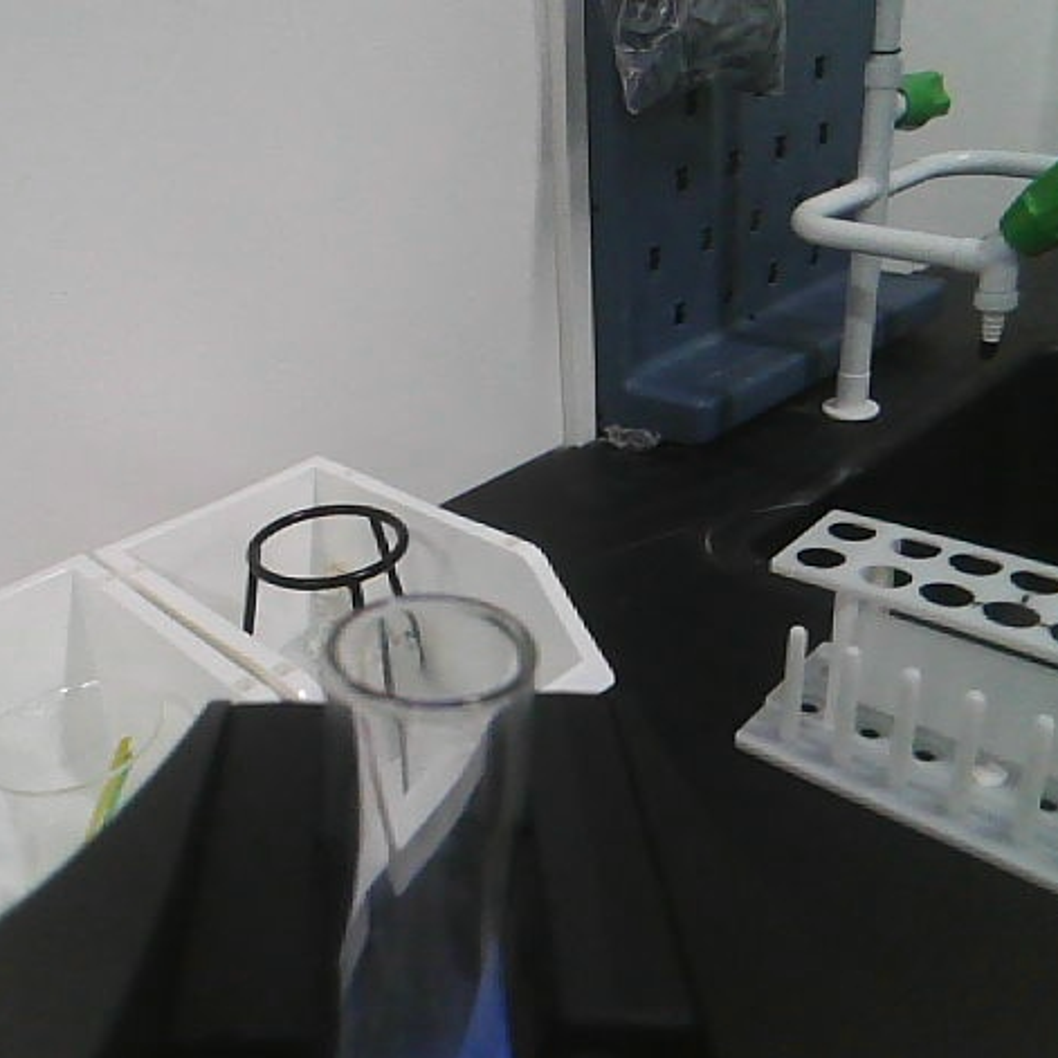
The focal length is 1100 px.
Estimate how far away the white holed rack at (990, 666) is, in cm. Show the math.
Actual size ≈ 13.9 cm
Endpoints: (942, 838), (1021, 557)
Size in pixels = sqrt((1021 - 942)^2 + (838 - 557)^2) = 292 px
Distance from the camera = focal length * actual size / size in pixels = 1100 * 13.9 / 292 = 52.4 cm
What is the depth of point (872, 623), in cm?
53.5
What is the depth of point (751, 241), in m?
0.990
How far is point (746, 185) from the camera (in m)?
0.962
